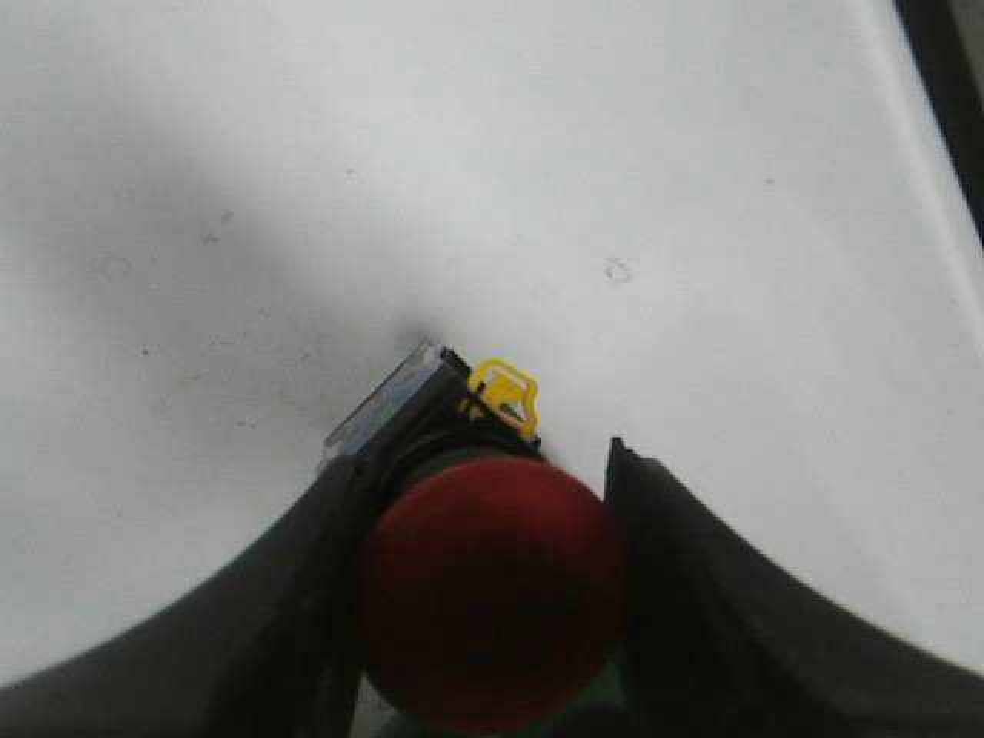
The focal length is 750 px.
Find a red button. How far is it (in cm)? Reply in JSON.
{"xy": [494, 568], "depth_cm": 9.8}
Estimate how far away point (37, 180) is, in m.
0.155
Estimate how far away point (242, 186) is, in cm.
17.1
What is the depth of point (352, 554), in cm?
10.5
